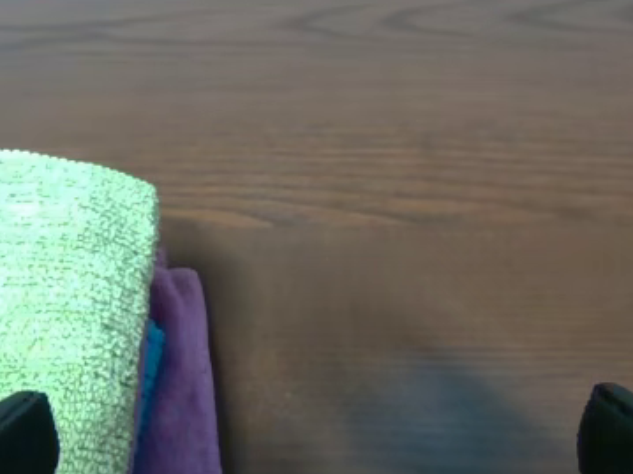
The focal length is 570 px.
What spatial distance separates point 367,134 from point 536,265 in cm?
14.3

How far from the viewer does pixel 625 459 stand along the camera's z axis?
79 mm

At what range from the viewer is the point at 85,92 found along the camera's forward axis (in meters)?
0.438

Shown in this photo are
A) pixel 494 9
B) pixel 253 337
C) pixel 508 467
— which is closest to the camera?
pixel 508 467

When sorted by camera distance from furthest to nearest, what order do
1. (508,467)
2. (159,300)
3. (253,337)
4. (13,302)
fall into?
(253,337) > (159,300) > (508,467) > (13,302)

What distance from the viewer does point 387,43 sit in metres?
0.471

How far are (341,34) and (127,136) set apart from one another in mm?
206

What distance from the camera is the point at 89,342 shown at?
0.523ft

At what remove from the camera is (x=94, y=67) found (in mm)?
464

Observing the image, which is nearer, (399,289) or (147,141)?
(399,289)

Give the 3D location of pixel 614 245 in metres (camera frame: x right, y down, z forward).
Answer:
(0.157, 0.004, 0.303)

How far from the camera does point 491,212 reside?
325 mm

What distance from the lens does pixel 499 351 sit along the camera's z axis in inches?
10.35

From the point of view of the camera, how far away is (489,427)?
0.238 metres

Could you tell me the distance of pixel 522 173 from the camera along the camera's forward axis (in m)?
0.348

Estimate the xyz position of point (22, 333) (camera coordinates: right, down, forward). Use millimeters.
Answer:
(-81, 27, 156)

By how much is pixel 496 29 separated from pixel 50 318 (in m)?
0.440

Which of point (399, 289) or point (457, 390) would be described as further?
point (399, 289)

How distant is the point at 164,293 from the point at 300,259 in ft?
0.267

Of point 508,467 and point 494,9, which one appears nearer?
point 508,467

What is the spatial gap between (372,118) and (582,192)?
0.466 feet

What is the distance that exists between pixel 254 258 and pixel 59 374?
161 mm

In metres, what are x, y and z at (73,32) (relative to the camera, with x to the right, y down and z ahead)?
(-0.223, -0.188, 0.512)
